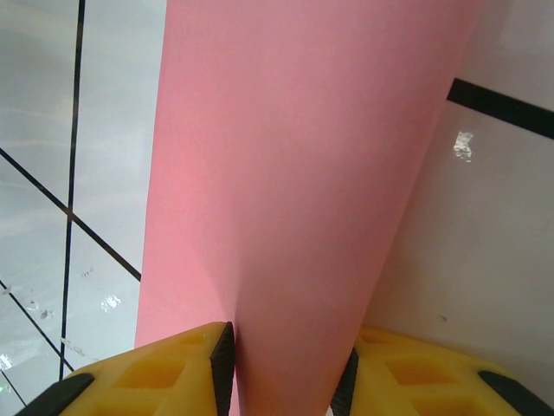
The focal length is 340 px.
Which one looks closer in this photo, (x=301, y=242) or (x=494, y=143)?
(x=494, y=143)

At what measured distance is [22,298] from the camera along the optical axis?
0.214 m

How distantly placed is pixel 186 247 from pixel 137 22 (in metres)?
0.072

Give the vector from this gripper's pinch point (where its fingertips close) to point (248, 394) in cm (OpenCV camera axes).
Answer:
(-1.0, 1.8, 0.5)

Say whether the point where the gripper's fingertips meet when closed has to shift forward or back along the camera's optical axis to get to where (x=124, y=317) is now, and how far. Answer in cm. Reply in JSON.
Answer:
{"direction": "forward", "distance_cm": 5.6}

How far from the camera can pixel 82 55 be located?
123 millimetres

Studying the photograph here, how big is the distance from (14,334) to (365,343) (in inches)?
10.59

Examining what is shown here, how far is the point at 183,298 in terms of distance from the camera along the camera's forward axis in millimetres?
119

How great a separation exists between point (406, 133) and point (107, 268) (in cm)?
13.3

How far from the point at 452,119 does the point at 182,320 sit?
105 millimetres

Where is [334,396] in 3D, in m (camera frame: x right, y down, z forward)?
(0.014, 0.045, 0.082)

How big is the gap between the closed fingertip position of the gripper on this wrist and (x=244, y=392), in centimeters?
2.2

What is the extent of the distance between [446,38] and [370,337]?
0.063 meters

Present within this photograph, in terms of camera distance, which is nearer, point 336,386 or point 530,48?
point 530,48

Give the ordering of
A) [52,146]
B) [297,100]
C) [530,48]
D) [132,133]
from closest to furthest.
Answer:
[530,48] < [297,100] < [132,133] < [52,146]

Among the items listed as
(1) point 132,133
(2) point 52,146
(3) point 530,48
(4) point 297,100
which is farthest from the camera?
(2) point 52,146

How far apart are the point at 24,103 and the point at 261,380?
0.160 meters

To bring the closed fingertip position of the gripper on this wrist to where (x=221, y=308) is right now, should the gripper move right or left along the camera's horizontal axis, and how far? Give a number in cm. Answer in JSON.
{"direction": "left", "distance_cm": 2.0}

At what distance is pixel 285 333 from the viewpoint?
0.086 metres

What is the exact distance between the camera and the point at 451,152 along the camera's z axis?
0.066 metres

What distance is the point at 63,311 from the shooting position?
183 mm

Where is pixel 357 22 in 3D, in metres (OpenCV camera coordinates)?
(0.016, -0.037, 0.066)

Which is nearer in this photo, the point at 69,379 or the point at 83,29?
the point at 69,379

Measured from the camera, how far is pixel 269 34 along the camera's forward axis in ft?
0.262

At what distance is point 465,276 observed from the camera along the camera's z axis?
69 mm

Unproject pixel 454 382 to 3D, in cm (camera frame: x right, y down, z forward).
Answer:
(3.2, 3.1, 6.1)

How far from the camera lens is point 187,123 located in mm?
102
